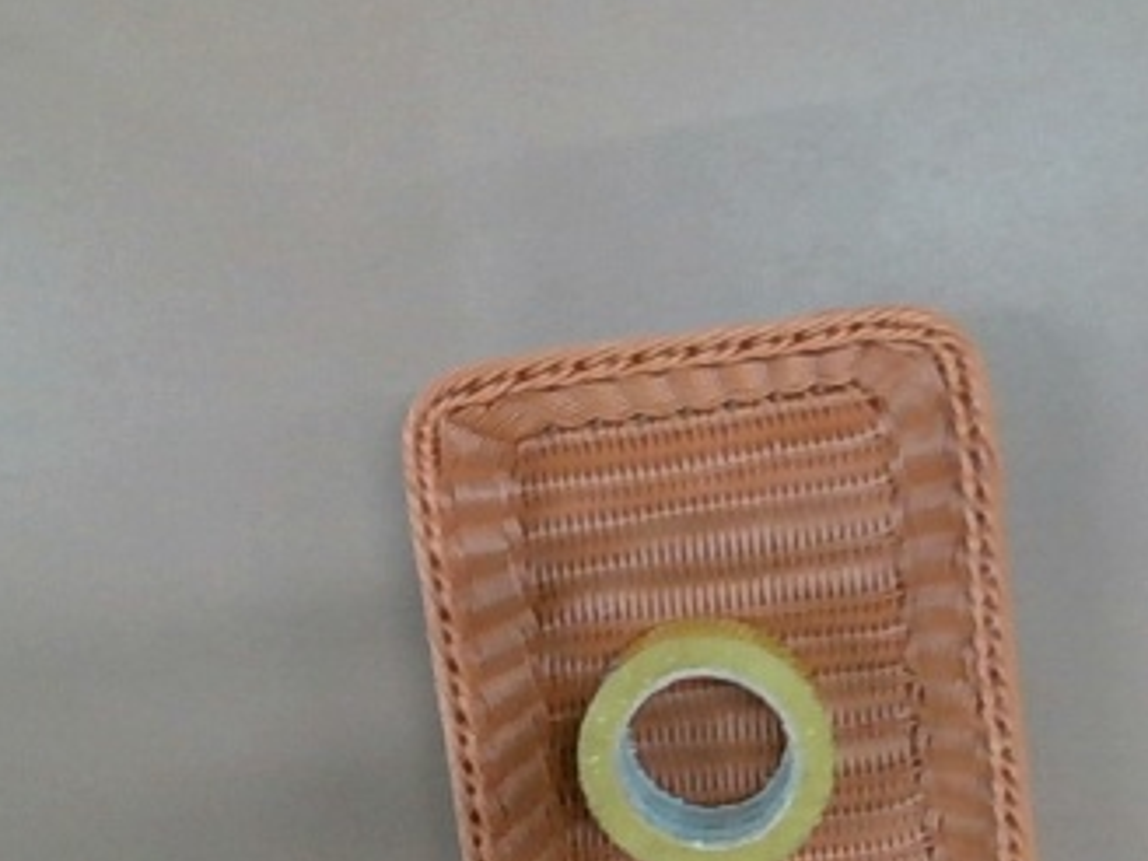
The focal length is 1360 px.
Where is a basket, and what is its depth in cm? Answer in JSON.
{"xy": [789, 481], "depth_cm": 61.3}
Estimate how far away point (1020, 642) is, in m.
0.616
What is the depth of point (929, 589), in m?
0.596
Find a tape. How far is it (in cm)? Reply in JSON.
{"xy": [705, 841], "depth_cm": 60.9}
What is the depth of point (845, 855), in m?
0.640
